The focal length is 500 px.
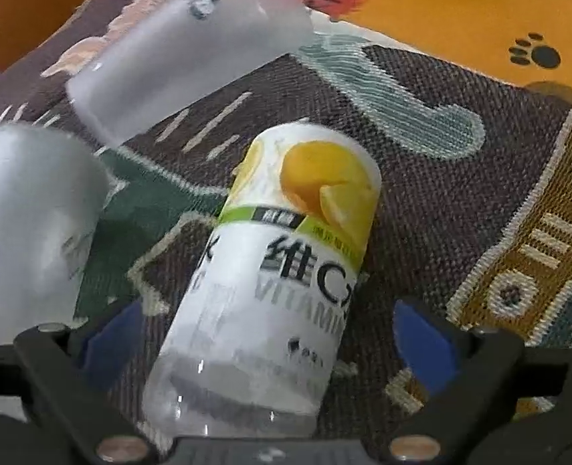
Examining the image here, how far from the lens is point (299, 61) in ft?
1.024

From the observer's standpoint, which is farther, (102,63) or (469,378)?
(102,63)

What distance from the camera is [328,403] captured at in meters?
0.191

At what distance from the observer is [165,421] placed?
152 mm

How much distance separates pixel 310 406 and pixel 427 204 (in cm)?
12.0

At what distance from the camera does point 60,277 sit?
21.2cm

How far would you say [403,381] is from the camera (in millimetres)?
188

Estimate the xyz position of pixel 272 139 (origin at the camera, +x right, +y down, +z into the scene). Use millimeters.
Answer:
(-5, -37, 195)

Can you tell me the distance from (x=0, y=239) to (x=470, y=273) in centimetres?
20.4

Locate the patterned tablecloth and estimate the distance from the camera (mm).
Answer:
[509, 140], 236 mm

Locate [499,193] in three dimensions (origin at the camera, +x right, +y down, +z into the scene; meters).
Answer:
(0.105, -0.018, 0.228)

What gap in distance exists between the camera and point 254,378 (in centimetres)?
14.7

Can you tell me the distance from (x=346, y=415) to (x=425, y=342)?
76 millimetres

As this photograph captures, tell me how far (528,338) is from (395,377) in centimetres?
5.6

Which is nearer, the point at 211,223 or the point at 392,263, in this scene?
the point at 392,263

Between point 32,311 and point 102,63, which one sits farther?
point 102,63

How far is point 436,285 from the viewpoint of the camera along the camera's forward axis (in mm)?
206

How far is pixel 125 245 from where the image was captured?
254 mm

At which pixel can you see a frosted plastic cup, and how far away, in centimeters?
(195, 39), 27.3 centimeters
